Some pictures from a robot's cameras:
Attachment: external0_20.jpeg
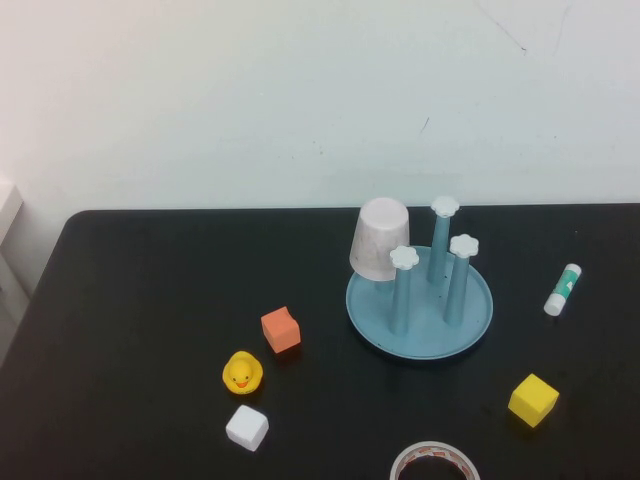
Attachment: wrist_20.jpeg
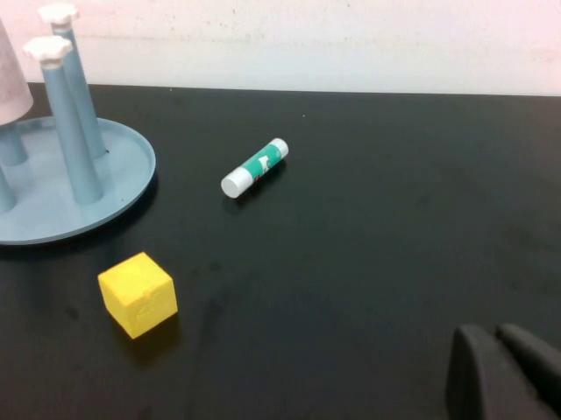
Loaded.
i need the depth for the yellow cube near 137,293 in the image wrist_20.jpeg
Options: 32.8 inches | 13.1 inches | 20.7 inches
13.1 inches
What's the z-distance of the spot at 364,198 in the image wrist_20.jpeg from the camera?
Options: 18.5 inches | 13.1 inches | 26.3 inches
18.5 inches
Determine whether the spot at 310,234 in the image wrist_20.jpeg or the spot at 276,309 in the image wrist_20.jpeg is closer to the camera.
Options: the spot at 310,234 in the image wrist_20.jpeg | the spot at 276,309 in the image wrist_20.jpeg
the spot at 276,309 in the image wrist_20.jpeg
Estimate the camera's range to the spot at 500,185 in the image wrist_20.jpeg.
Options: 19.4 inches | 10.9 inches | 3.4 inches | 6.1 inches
19.4 inches
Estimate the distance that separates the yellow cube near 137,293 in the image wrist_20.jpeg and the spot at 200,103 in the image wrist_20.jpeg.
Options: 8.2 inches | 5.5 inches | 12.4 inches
12.4 inches
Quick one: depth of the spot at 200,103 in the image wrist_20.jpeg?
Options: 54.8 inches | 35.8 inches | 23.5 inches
23.5 inches
